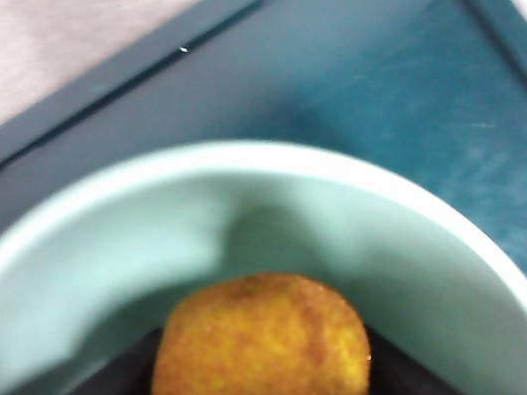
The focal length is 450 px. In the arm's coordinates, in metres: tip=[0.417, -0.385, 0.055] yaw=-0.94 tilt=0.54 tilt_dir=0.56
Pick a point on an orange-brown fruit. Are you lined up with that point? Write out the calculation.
Orange-brown fruit: pixel (260, 359)
Spot straight below the gripper: (265, 339)
Error right in the picture ~ -0.003 m
Error up in the picture ~ -0.002 m
Picture right, in the arm's axes = (cos(yaw), sin(yaw)) = (cos(-0.94), sin(-0.94)) = (0.590, -0.808)
Picture up, in the arm's axes = (-sin(yaw), cos(yaw)) = (0.808, 0.590)
Move = error right * picture right + error up * picture up = -0.003 * (0.590, -0.808) + (-0.002) * (0.808, 0.590) = (-0.003, 0.001) m
New position = tip + move = (0.417, -0.385) + (-0.003, 0.001) = (0.414, -0.384) m
Length of the move = sqrt((-0.003)**2 + 0.001**2) = 0.003 m
Lined up (within 0.02 m)? 0.003 < 0.02, so yes
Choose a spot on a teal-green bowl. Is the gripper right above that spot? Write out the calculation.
Teal-green bowl: pixel (55, 240)
Spot straight below the gripper: (265, 339)
Error right in the picture ~ -0.047 m
Error up in the picture ~ 0.023 m
Picture right, in the arm's axes = (cos(yaw), sin(yaw)) = (cos(-0.94), sin(-0.94)) = (0.590, -0.808)
Picture up, in the arm's axes = (-sin(yaw), cos(yaw)) = (0.808, 0.590)
Move = error right * picture right + error up * picture up = -0.047 * (0.590, -0.808) + 0.023 * (0.808, 0.590) = (-0.009, 0.052) m
New position = tip + move = (0.417, -0.385) + (-0.009, 0.052) = (0.408, -0.333) m
Length of the move = sqrt((-0.009)**2 + 0.052**2) = 0.053 m
Lined up (within 0.02 m)? 0.053 >= 0.02, so no
